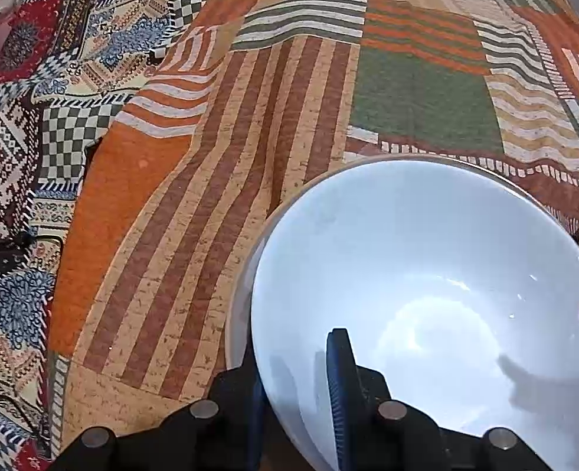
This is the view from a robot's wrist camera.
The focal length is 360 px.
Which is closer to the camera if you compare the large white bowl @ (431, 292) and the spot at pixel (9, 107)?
the large white bowl @ (431, 292)
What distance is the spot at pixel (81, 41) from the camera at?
~45.5 centimetres
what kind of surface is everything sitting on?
a patterned, striped patchwork cloth
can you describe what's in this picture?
a shiny white bowl sits on a colorful striped and checked cloth, with black gripper parts poking in at the bottom.
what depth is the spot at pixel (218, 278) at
~17.9 centimetres
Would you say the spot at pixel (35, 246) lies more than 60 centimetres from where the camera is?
nope
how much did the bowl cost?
can't tell from the photo
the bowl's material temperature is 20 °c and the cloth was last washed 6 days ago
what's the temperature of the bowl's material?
20 °c
